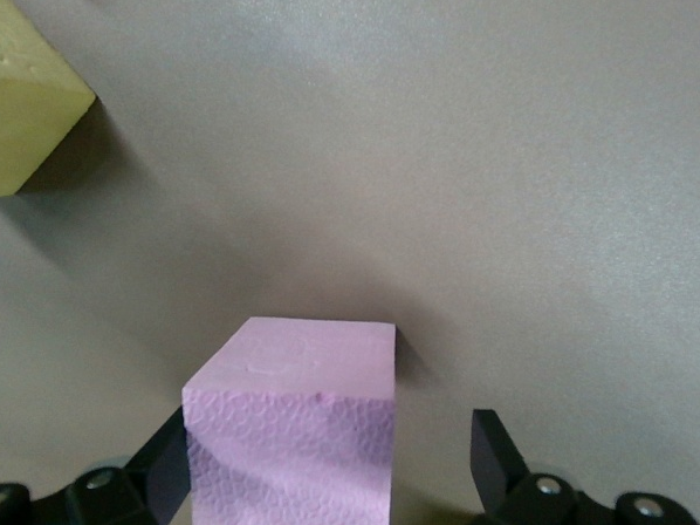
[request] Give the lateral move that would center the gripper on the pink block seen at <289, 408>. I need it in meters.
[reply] The sideways correction needed to align the end effector with the pink block seen at <289, 408> is 0.011m to the left.
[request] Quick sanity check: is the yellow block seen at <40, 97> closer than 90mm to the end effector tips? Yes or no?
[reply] no
